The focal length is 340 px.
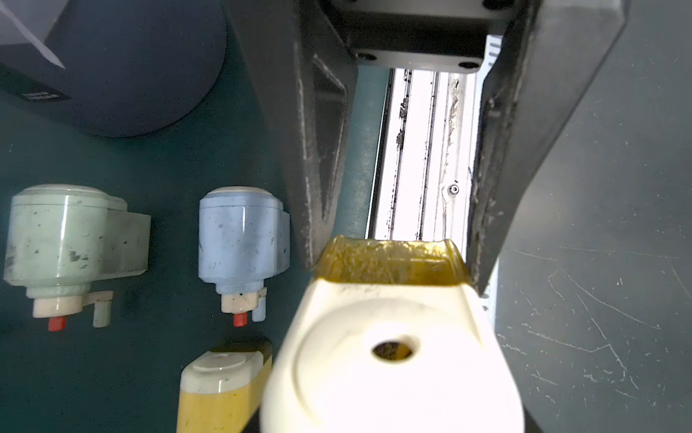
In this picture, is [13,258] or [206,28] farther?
[206,28]

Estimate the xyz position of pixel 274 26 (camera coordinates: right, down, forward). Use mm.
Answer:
(-18, -45, 85)

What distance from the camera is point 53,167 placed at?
0.342 meters

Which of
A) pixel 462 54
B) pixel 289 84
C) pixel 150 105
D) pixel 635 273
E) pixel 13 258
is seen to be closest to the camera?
pixel 289 84

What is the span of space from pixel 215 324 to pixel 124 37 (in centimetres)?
22.2

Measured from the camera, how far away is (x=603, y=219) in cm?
32.5

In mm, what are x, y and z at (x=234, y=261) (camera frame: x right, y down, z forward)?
(-75, 28, 246)

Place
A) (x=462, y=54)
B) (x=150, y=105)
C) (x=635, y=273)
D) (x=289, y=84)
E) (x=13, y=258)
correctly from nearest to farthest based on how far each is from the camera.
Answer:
(x=289, y=84), (x=462, y=54), (x=13, y=258), (x=150, y=105), (x=635, y=273)

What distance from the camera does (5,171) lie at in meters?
0.343

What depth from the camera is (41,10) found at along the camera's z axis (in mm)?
171

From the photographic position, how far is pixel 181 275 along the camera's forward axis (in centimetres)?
33.0

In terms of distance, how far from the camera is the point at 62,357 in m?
0.326

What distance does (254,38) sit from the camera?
0.286ft

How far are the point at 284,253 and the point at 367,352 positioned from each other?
241 mm

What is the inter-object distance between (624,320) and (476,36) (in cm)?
35.1

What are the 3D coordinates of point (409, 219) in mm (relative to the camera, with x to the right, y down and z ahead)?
(64, 2, 333)

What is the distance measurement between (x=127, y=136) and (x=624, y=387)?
1.734 ft

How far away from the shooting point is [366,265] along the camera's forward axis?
87 millimetres

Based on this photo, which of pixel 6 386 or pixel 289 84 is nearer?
pixel 289 84

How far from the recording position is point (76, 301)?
26.7 cm

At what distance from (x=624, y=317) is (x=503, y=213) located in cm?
34.4

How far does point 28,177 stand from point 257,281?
0.250m

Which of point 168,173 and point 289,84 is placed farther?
point 168,173
